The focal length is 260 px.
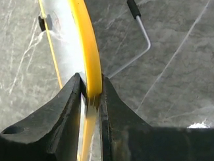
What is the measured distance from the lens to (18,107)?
1.786 feet

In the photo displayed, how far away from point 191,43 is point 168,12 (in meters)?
0.05

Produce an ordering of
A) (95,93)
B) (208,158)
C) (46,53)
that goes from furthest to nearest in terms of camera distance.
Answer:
(46,53), (95,93), (208,158)

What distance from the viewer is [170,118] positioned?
301mm

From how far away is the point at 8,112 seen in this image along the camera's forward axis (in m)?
0.58

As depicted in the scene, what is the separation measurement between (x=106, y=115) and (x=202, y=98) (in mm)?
211

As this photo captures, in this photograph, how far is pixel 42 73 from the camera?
483mm

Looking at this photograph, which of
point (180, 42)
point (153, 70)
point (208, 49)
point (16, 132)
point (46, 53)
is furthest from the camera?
point (46, 53)

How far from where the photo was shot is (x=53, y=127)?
0.08m

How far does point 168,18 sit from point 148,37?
3.5 cm

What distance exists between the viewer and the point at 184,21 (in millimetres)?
287

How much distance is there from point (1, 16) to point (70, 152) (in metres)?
0.60

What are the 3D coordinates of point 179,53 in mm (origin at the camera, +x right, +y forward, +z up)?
(82, 293, 30)

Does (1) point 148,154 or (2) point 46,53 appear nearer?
(1) point 148,154

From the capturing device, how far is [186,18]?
285 mm

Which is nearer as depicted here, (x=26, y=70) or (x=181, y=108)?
(x=181, y=108)

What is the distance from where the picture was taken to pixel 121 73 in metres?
0.35

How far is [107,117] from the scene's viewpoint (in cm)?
8.8

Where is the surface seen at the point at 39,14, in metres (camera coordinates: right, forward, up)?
(-0.134, 0.496, 0.130)

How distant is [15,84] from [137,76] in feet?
1.07

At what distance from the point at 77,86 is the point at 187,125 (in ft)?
0.64

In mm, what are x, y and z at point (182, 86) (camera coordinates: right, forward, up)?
(83, 291, -6)
